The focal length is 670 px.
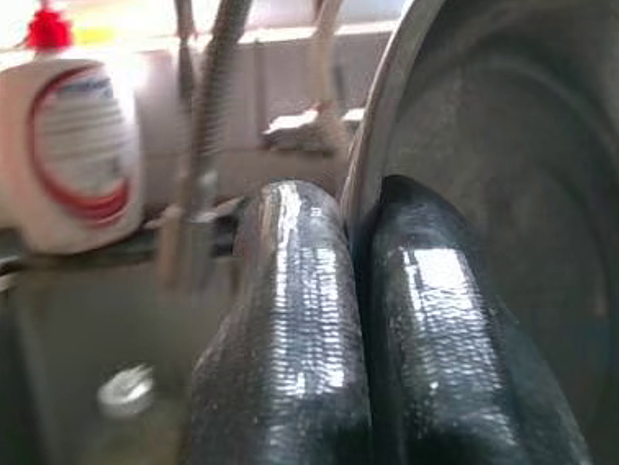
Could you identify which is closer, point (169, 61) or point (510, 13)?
point (510, 13)

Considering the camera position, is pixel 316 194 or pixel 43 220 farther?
pixel 43 220

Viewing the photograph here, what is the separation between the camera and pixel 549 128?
15.1 centimetres

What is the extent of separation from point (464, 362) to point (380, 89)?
0.042 meters

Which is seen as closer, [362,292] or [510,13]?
[362,292]

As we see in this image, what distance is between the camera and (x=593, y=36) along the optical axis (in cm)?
14.6

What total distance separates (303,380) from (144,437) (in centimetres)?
38.2

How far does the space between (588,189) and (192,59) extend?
1.137ft

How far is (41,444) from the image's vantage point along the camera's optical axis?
454mm

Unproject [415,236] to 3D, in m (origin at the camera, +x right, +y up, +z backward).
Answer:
(0.012, 0.000, -0.074)

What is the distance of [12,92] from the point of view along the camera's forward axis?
1.291ft

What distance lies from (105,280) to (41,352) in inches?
2.68

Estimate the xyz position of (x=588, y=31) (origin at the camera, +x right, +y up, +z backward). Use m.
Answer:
(0.064, 0.046, -0.145)

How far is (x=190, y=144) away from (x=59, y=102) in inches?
7.08

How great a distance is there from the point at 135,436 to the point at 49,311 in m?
0.103

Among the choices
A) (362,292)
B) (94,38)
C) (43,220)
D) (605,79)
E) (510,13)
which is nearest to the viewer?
(362,292)

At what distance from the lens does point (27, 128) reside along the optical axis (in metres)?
0.399

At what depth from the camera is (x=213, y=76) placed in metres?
0.259

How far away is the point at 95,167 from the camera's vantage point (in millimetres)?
420

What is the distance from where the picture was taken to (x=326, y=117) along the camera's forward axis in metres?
0.403

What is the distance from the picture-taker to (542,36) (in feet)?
0.466

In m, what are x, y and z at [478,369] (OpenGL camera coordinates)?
(0.014, -0.012, -0.057)

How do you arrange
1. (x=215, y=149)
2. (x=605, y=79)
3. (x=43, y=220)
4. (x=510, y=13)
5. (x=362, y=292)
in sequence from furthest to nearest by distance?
(x=43, y=220) > (x=215, y=149) > (x=605, y=79) > (x=510, y=13) > (x=362, y=292)
